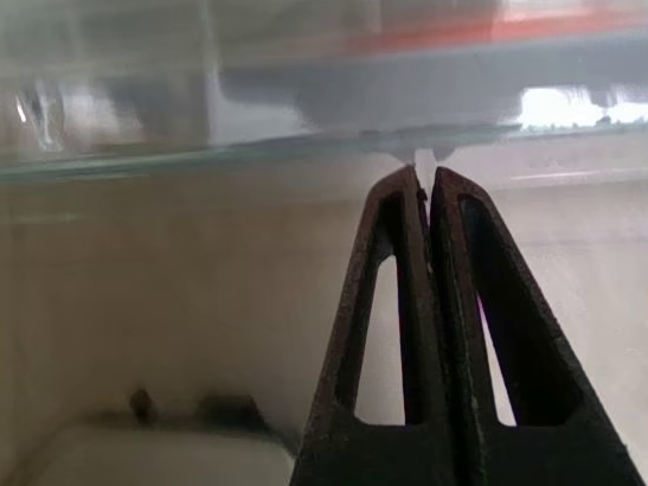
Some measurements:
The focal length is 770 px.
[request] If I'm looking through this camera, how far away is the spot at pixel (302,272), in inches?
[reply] Around 41.6 in.
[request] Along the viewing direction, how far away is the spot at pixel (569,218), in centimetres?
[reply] Close to 98.6 cm.
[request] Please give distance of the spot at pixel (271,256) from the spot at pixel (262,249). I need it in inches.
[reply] Estimated: 0.7 in.
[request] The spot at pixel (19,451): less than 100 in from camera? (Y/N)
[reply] Y
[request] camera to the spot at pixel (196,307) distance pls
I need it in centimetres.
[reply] Approximately 108.8 cm.
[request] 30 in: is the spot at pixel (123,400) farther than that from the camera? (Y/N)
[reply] Y
